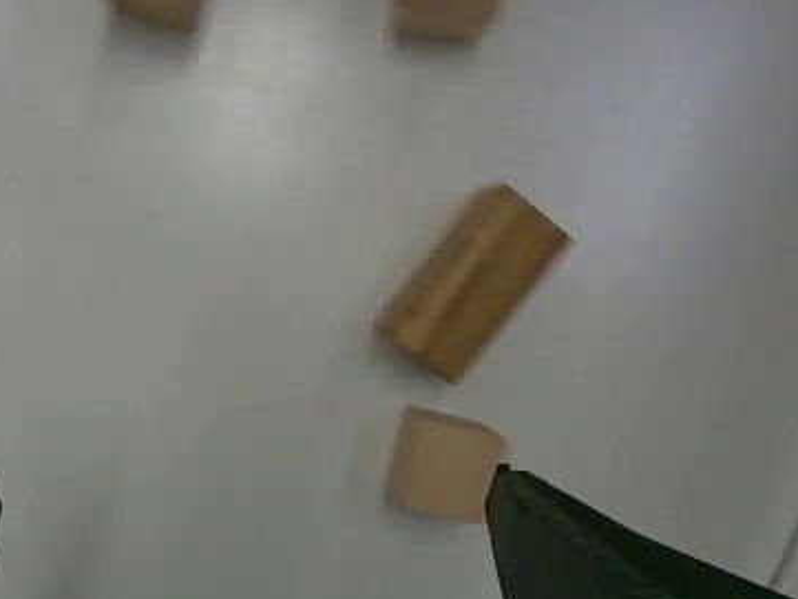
Answer left or right: which side of the hand is the cube seen at [443, 454] on in the photo? Right
Tell me if the fingertips are on the left or right side of the block seen at [502, 244] as seen in the image. Left
Considering only the image's vertical axis, to reach the block seen at [502, 244], which way does the cube seen at [443, 454] need to move? Up
